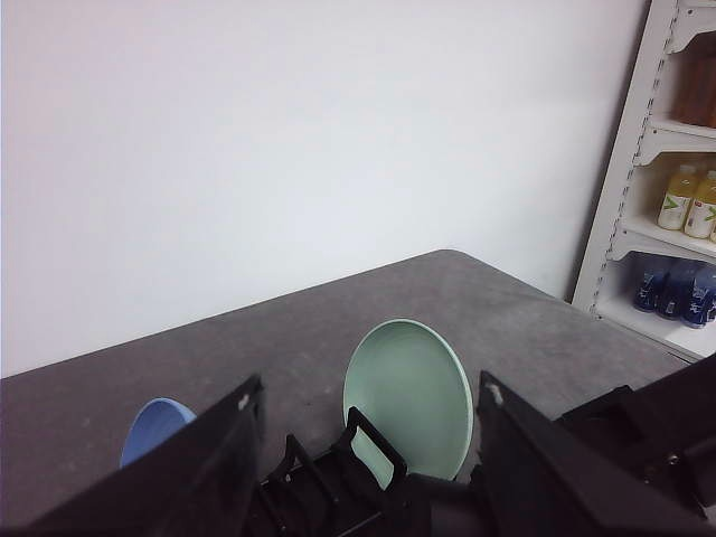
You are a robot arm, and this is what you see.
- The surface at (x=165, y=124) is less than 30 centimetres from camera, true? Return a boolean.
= false
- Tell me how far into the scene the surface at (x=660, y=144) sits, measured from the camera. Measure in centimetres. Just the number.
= 142.4
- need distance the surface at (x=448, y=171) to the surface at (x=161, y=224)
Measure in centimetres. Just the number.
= 62.3
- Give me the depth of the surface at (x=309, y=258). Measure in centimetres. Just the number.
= 99.8
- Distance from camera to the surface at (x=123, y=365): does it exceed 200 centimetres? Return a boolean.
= false
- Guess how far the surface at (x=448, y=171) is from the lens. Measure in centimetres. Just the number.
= 113.7
